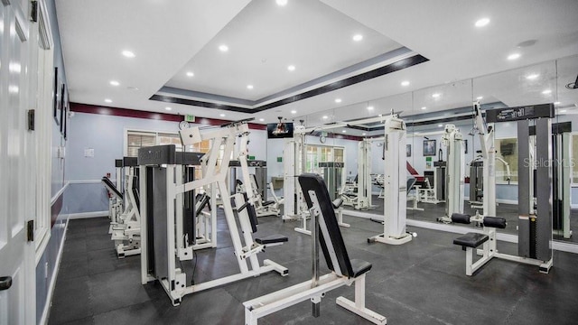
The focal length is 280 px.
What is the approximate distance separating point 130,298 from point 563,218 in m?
6.23

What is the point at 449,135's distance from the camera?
589cm

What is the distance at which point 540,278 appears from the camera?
3.17 m

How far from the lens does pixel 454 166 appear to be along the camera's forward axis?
5.90 meters

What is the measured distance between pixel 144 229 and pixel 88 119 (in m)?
5.53

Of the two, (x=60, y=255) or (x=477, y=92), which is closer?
(x=60, y=255)

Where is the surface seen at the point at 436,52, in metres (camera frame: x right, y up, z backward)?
(2.03, 1.51, -3.80)

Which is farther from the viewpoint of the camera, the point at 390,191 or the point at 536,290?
the point at 390,191

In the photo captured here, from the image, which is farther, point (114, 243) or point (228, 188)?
point (228, 188)

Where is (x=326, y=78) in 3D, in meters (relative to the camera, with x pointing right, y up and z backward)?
(0.76, 1.70, -5.57)

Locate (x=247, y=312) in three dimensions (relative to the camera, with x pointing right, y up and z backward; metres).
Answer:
(-0.25, -0.93, -1.71)

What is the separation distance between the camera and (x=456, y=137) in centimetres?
590

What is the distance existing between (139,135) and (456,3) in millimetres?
7714

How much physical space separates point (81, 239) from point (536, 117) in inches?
279

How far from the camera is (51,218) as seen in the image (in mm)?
2473

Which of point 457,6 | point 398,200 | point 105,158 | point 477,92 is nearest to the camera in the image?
point 457,6

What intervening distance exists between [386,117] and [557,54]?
246 cm

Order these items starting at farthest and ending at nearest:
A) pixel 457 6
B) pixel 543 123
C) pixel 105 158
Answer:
1. pixel 105 158
2. pixel 543 123
3. pixel 457 6

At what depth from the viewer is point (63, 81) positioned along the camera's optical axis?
13.8 feet

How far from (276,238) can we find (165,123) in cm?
642

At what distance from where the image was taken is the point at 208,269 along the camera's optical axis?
11.3 ft

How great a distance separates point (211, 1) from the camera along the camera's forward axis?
2.63 meters

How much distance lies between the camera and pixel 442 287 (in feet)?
9.64
